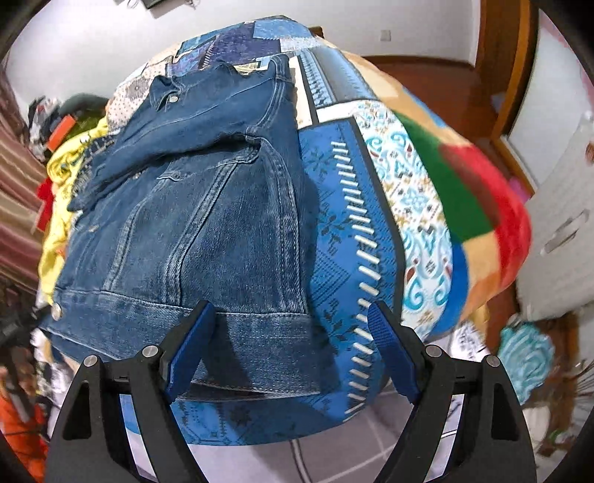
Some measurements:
Work out how far pixel (240, 118) is from the camera's viewpoint.

22.5 centimeters

Which has the larger depth value, the patterned blue bedspread located at (334, 230) or pixel (222, 122)?

pixel (222, 122)

Of pixel (242, 60) and pixel (269, 193), which is a longer way from the camera?

pixel (242, 60)

is the camera less than 20 centimeters away from pixel (281, 364)

yes

So how far away from us is pixel (179, 258) in this picture?

12.8 centimeters

What's the length of the vector from the patterned blue bedspread located at (334, 230) to pixel (179, 258)?

9.9 centimeters

